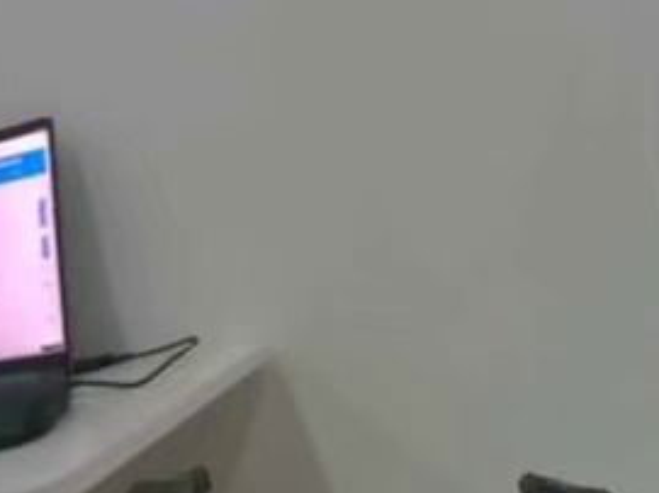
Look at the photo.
Measured from the camera, the spot at pixel <631, 224> is 65.3 cm away.
Seen from the camera, the spot at pixel <451, 219> lies at a depth of 70.0 cm.
The camera is separated from the spot at pixel <363, 137> by 71.8 cm.
The spot at pixel <183, 142> appears at a camera distance of 77.6 cm.
From where the picture was taken, the spot at pixel <156, 8> is about 77.0 cm away.
